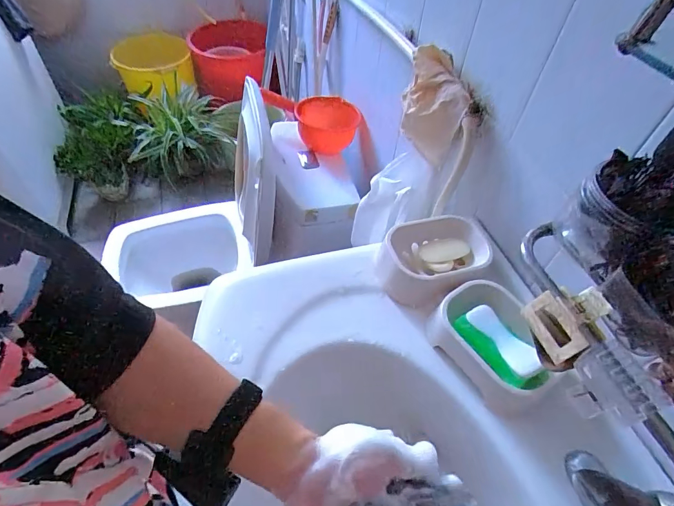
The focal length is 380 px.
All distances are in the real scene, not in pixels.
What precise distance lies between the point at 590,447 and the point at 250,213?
0.88 meters

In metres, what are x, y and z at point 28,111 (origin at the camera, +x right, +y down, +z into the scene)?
(-1.146, -0.526, 1.426)

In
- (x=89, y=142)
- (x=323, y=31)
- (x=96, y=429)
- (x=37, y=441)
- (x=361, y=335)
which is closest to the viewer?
(x=37, y=441)

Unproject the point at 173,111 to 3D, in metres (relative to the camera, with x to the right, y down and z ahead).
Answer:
(-0.699, -0.607, 1.648)

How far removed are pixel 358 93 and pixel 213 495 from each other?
4.182ft

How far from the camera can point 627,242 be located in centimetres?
29.4

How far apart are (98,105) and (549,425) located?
203.9 cm

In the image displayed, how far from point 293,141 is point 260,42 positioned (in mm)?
1100

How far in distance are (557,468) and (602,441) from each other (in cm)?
5.9

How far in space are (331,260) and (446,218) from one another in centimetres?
18.2

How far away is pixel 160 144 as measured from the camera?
1.67 m

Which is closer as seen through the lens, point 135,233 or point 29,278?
point 29,278

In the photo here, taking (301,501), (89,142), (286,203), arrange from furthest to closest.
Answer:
(89,142), (286,203), (301,501)

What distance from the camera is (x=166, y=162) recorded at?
1721mm

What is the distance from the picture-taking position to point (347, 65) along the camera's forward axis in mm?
1234

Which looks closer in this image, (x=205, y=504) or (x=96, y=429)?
(x=96, y=429)

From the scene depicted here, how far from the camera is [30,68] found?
1455 mm

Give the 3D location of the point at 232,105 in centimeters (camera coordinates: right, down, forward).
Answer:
(-50.9, -71.8, 187.1)

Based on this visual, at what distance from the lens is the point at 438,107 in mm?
568

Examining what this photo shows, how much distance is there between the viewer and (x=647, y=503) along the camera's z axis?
12.24 inches

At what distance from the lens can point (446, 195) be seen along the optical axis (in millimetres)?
618

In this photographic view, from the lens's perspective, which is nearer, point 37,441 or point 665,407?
point 37,441

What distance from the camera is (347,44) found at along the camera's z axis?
1.13 metres
